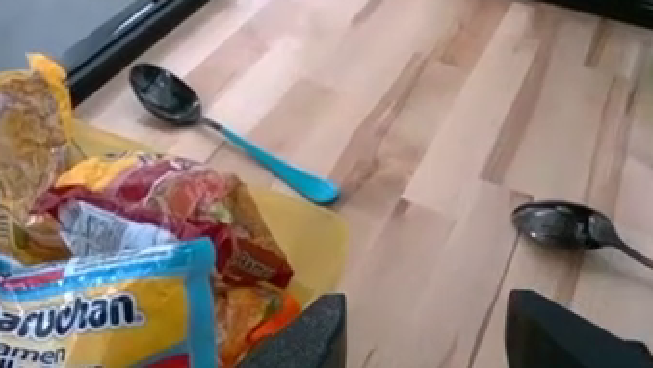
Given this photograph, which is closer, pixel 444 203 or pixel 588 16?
pixel 444 203

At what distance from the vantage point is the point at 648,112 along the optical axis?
512 millimetres

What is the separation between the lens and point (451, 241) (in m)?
0.41

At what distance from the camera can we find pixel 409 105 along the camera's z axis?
51.9 cm

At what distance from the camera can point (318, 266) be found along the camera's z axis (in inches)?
14.12

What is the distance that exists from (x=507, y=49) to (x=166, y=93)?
1.014 ft

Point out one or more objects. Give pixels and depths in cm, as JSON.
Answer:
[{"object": "Maruchan ramen noodle soup packet", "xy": [78, 351], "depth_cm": 24.8}]

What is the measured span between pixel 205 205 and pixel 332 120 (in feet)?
0.78

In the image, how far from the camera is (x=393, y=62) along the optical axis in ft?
1.84

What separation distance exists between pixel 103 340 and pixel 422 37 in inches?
17.10

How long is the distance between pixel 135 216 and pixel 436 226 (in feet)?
0.69

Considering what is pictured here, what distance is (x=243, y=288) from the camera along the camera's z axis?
34.9 cm

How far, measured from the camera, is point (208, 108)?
0.52m

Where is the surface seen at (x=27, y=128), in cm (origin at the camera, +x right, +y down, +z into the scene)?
(-16.5, -3.1, 35.9)

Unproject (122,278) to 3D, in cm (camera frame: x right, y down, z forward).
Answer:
(-8.2, 3.8, 25.5)

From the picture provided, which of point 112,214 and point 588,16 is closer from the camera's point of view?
point 112,214

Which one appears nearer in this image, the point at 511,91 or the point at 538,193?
the point at 538,193

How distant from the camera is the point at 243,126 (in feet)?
1.64
